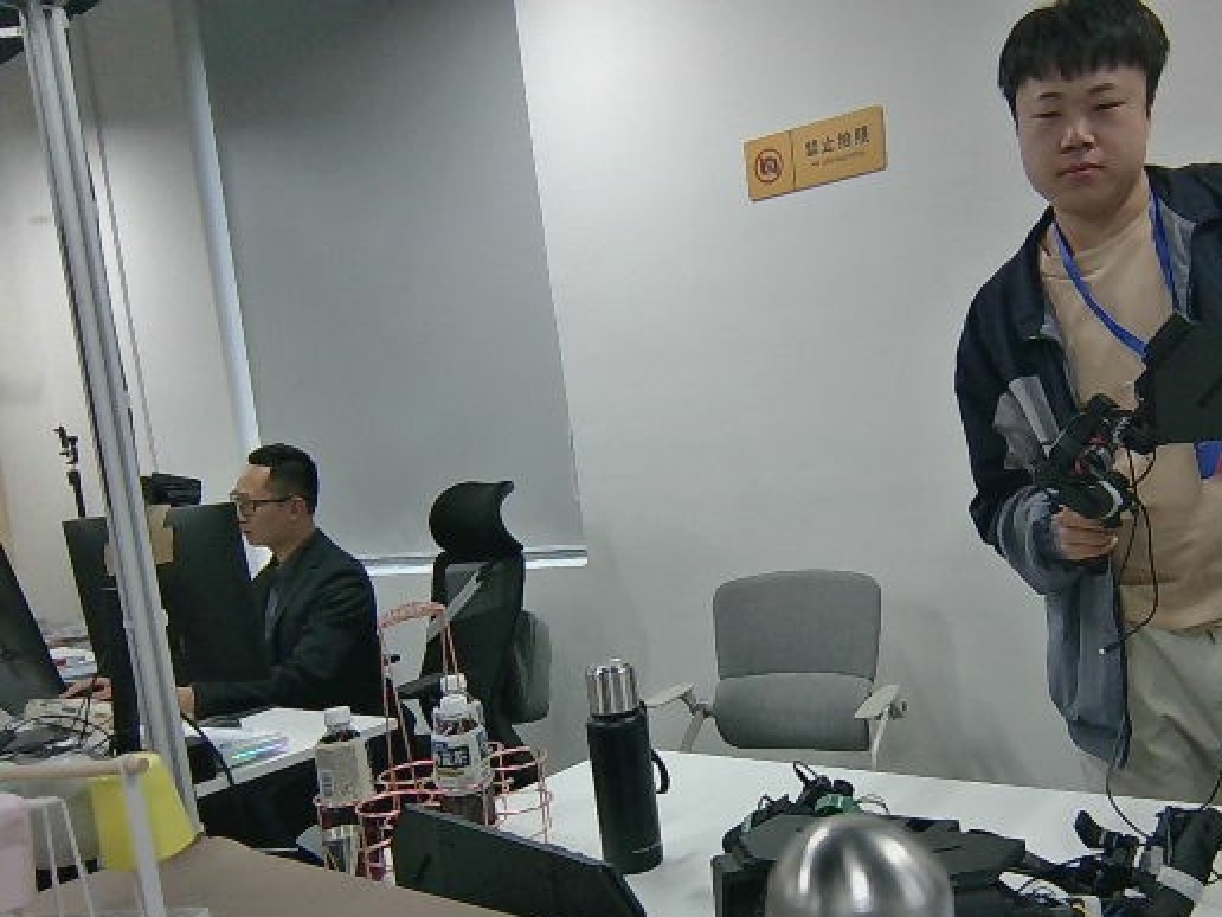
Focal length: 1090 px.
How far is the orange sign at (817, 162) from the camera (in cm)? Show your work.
Real span ≈ 15.5 cm
Edge pixels: (809, 124), (823, 184)
Span in the image = √((823 - 809)² + (184 - 124)²) = 62 px
Depth = focal length × real span / span in the image = 1090 × 15.5 / 62 = 272.5 cm
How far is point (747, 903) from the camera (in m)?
0.957
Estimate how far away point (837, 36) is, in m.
2.683
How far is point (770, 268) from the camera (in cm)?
288.6
